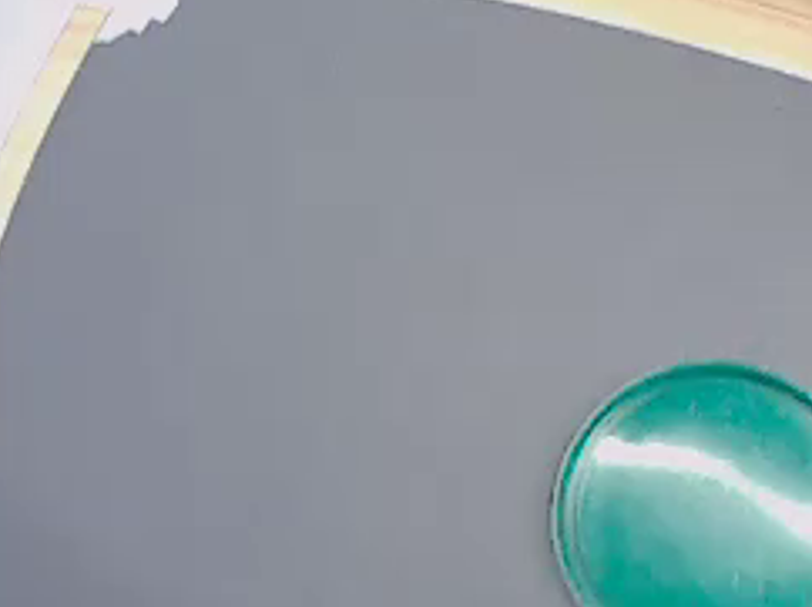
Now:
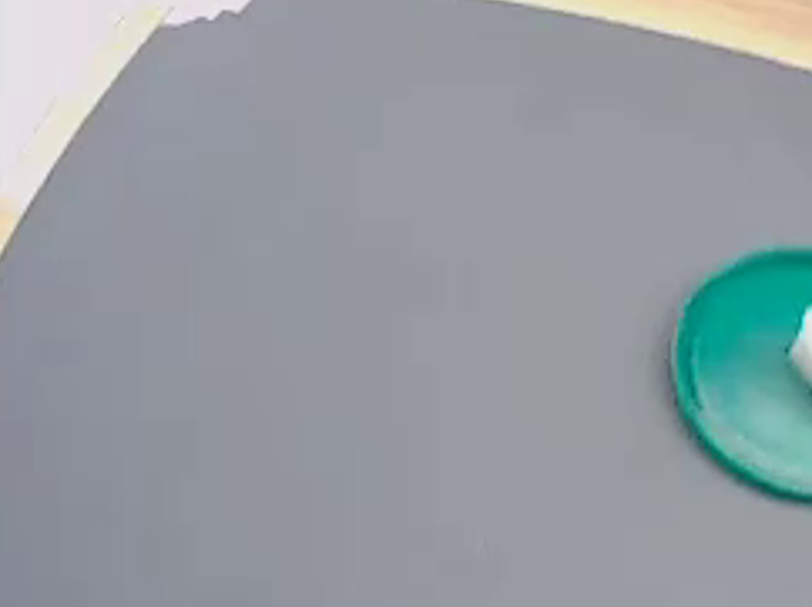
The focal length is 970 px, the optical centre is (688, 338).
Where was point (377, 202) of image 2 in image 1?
[282, 285]
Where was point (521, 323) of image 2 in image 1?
[413, 441]
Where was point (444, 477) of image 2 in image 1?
[341, 604]
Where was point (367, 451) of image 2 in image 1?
[276, 571]
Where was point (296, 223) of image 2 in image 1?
[210, 308]
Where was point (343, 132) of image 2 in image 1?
[254, 189]
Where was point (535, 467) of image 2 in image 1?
[419, 601]
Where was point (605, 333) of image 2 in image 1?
[495, 455]
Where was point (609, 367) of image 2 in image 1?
[495, 495]
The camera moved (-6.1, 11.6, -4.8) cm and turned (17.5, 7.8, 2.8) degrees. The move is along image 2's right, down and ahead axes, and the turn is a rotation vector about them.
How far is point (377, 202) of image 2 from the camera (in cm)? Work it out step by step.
Same point in image 1: (282, 285)
Lens distortion: too large to triangulate
Depth by eye ≈ 29.6 cm
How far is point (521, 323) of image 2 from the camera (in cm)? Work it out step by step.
Same point in image 1: (413, 441)
Lens distortion: too large to triangulate
Depth by eye ≈ 28.0 cm
